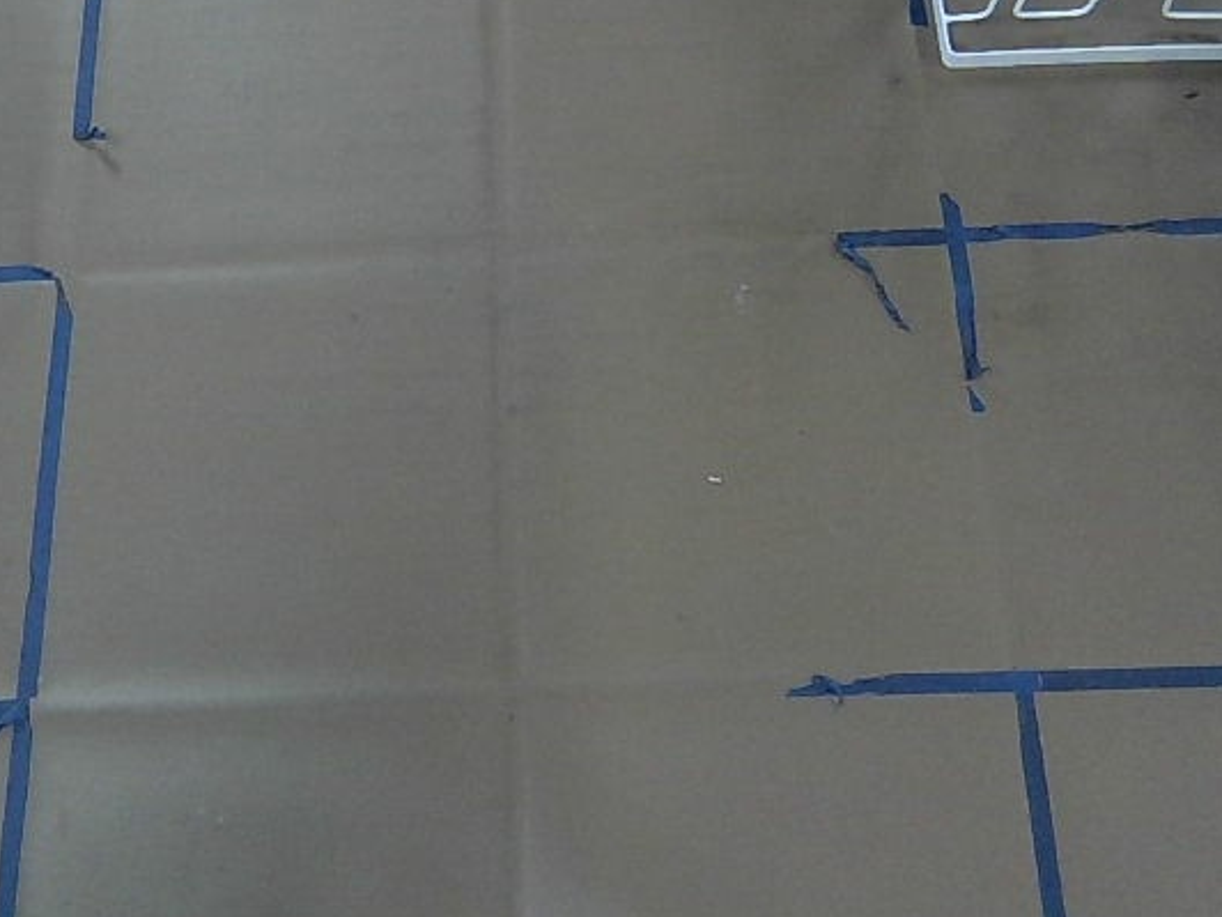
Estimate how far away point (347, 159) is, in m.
0.91
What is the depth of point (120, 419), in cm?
85.9
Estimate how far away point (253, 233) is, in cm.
90.0
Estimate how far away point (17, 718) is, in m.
0.80
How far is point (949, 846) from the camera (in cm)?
74.5
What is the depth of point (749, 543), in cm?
81.1
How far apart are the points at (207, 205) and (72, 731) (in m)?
0.29
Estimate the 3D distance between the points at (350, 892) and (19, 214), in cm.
41.2
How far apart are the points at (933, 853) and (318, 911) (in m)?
0.29
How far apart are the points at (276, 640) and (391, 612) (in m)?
0.06
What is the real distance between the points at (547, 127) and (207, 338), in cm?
22.5
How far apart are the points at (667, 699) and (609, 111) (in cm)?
33.0
